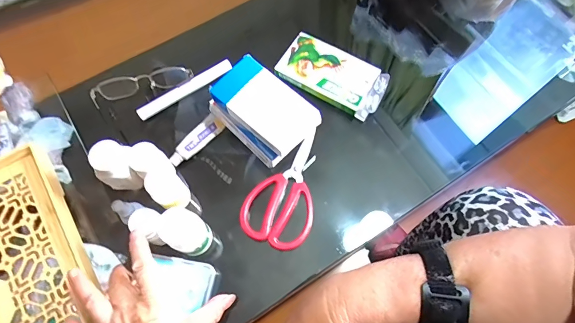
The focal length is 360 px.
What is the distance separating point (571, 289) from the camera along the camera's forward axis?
0.863ft

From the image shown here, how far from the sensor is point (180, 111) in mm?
571

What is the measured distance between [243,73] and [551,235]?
34.2cm

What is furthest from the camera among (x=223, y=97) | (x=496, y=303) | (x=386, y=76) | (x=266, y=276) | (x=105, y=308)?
(x=266, y=276)

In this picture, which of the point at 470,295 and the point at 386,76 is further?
the point at 386,76

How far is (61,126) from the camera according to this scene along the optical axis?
2.401ft

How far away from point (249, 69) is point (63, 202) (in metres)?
0.281

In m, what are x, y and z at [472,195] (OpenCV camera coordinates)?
(0.200, 0.037, 0.396)

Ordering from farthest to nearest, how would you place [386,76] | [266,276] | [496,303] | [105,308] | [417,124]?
1. [417,124]
2. [266,276]
3. [386,76]
4. [105,308]
5. [496,303]

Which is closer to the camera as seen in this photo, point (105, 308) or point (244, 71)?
point (105, 308)

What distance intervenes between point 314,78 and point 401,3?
44.6 cm

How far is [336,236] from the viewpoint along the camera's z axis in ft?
8.963

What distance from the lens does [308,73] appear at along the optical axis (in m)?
0.506

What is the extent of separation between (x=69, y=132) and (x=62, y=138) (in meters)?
0.020

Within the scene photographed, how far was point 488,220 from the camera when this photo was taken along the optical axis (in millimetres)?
354

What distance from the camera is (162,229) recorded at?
1.270 ft

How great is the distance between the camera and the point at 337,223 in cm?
276.4

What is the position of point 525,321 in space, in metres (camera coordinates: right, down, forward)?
(0.177, 0.119, 0.272)

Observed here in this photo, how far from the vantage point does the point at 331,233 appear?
2746mm

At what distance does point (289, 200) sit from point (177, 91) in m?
0.214

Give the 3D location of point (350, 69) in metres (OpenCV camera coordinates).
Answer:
(0.086, -0.127, 0.501)

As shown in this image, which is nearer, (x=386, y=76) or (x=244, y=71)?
(x=244, y=71)

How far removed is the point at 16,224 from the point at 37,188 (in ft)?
0.154
